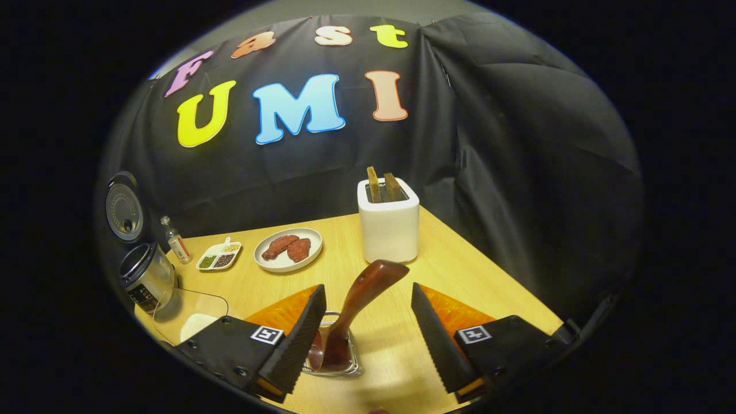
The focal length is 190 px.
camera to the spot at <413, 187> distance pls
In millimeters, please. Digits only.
835
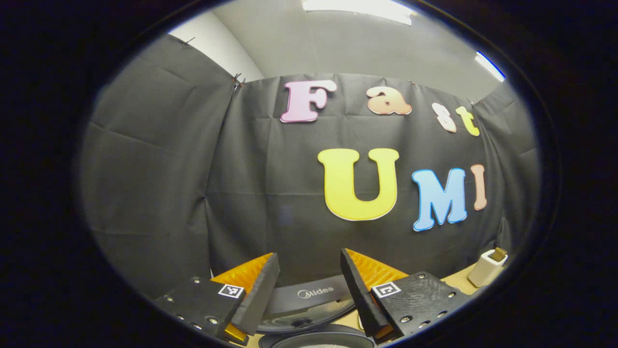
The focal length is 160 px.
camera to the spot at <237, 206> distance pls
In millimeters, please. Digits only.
612
